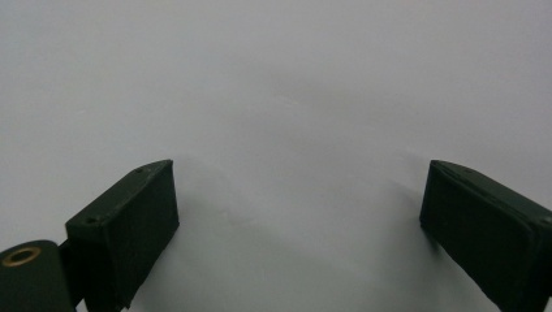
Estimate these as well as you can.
<question>how far the spot at (353, 68) from the spot at (237, 77)
In cm, please. A rough figure will do.</question>
<answer>5 cm.</answer>
<question>how far the spot at (387, 65) from the spot at (35, 183)
In cm, please. A rough figure will do.</question>
<answer>16 cm.</answer>
<question>how far the spot at (100, 42) from the spot at (430, 53)
In cm, please. A rough figure will do.</question>
<answer>16 cm.</answer>
<question>Depth of the spot at (35, 183) from the viewer in cm? A rough figure will do.</question>
<answer>11 cm.</answer>
<question>Is the camera more than 10 cm away from the spot at (387, 65)?</question>
<answer>Yep.</answer>
<question>How far from the camera would you say the spot at (363, 102) is in cm? A rough figure will do.</question>
<answer>12 cm.</answer>
<question>What's the distance to the spot at (237, 77) from the camera position in cm? A rough figure will do.</question>
<answer>13 cm.</answer>
